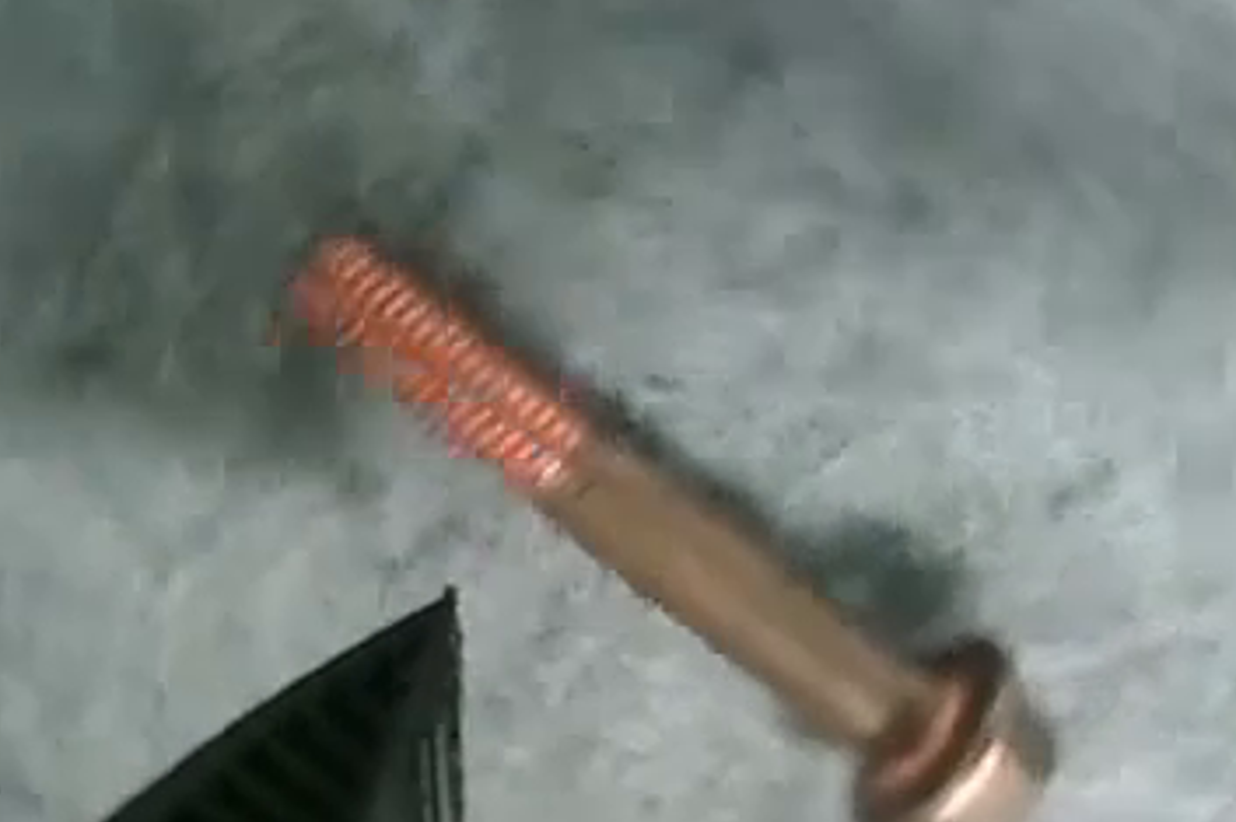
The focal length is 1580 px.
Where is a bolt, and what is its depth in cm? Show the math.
Position in the image: (667, 550)
Endpoints: (385, 248), (1021, 818)
Apparent size = √((1021 - 385)² + (818 - 248)²) = 854 px
Physical size ≈ 7.0 cm
Depth = focal length × physical size / apparent size = 1580 × 7.0 / 854 = 13.0 cm
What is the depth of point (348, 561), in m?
0.136
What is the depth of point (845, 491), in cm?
13.5
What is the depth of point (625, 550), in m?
0.128
